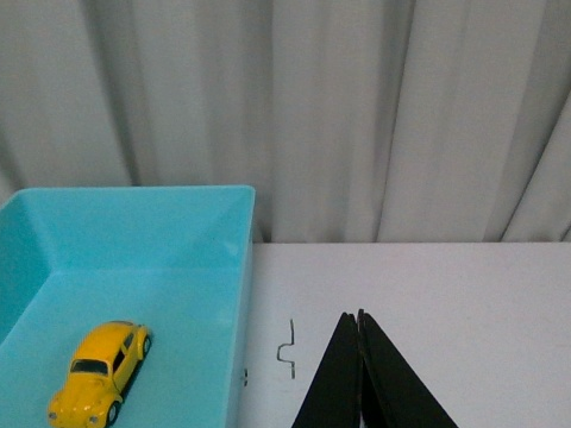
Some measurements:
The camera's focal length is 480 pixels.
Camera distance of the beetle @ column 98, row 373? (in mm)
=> 369 millimetres
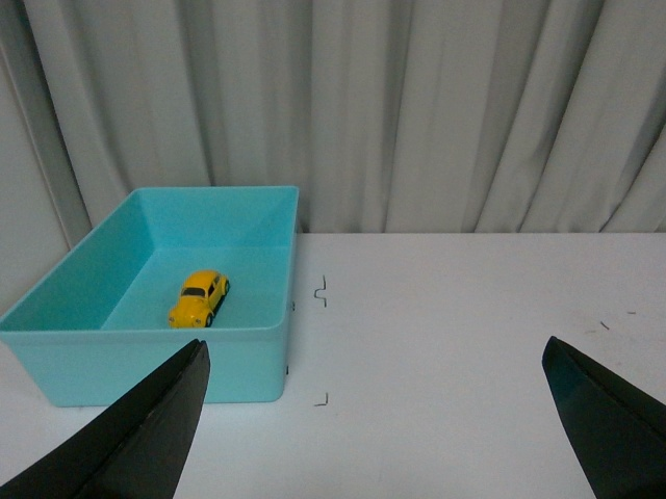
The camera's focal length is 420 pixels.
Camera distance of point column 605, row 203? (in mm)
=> 626 millimetres
